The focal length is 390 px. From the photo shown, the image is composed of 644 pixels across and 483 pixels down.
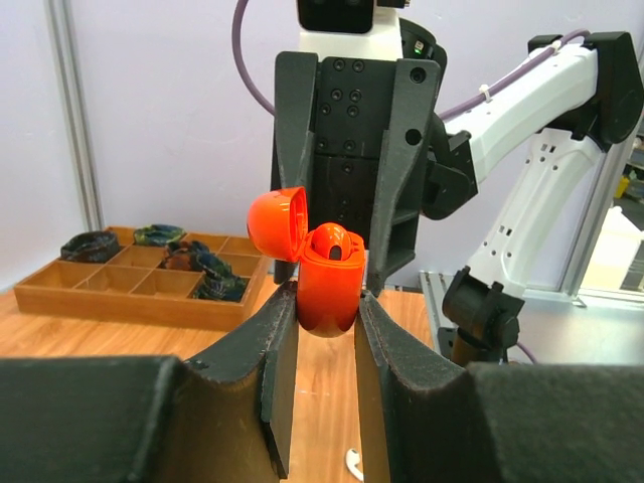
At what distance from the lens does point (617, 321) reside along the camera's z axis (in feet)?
2.31

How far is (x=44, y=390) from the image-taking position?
0.03 metres

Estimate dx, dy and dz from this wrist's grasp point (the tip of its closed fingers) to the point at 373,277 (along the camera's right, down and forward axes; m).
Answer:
(0.019, -0.005, 0.011)

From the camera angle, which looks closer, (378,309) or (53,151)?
(378,309)

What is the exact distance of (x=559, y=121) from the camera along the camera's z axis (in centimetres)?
43.1

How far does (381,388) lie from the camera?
0.207 feet

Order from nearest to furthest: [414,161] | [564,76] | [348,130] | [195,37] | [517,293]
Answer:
1. [414,161]
2. [348,130]
3. [564,76]
4. [517,293]
5. [195,37]

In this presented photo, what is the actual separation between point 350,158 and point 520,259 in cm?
32.7

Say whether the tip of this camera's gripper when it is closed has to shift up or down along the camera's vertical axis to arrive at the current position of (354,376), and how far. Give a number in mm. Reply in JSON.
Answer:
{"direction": "down", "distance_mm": 159}

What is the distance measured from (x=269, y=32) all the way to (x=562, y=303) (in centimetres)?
75.0

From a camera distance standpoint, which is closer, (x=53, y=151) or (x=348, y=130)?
(x=348, y=130)

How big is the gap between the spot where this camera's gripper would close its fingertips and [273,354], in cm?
6.7

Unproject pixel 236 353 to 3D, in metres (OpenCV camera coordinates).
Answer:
(-0.019, 0.023, 0.082)

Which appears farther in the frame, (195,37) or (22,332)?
(195,37)

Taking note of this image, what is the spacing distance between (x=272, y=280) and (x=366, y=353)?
673mm

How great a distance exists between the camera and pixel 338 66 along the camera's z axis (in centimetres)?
20.4

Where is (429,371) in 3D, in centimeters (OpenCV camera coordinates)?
(1.8, 2.3, 7.2)

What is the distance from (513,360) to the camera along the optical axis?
574mm

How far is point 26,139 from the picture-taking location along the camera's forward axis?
69.3 cm

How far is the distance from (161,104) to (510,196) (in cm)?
66.2

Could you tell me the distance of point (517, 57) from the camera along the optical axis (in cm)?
66.4

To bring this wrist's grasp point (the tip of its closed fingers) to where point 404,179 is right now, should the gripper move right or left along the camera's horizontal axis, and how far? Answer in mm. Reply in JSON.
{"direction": "right", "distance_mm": 34}

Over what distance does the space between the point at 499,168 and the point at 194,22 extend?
2.060 ft

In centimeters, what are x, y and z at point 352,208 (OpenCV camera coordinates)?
(1.3, -2.0, 21.8)

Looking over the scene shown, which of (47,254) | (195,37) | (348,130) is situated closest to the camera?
(348,130)

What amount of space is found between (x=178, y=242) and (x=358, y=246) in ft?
2.16

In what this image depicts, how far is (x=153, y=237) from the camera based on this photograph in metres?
0.76
